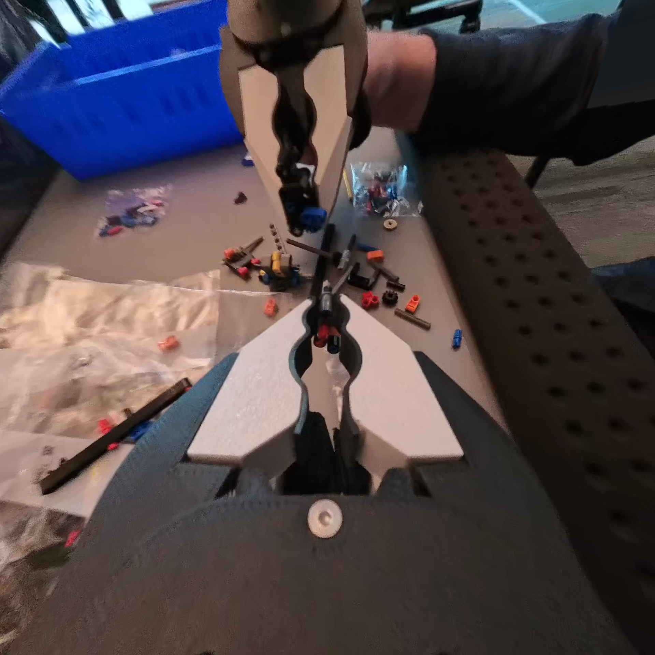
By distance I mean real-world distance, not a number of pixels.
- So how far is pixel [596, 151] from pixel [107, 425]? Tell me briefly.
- The distance separating pixel [596, 151] and pixel [107, 425] is roughly 0.522 metres.
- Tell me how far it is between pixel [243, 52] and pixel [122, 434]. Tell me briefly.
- The 3D distance between pixel [243, 52] and pixel [122, 434] comes to 0.257 metres.
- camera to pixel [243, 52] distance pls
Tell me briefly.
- In camera coordinates, pixel [243, 52] has a depth of 0.171 metres.
